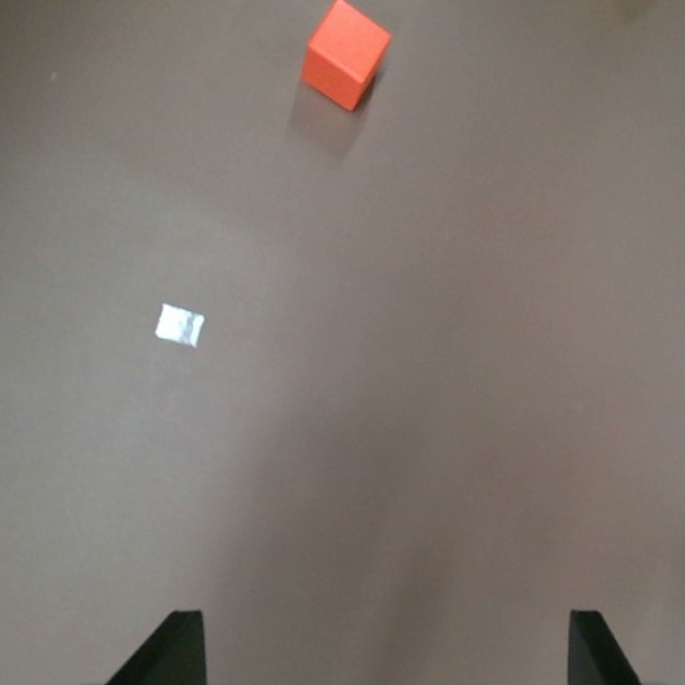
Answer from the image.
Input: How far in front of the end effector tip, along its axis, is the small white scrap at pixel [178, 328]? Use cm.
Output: Still 30.8 cm.
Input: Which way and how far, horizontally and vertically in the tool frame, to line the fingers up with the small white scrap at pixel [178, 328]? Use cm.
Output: Move the gripper 17.8 cm to the left and 8.2 cm up.
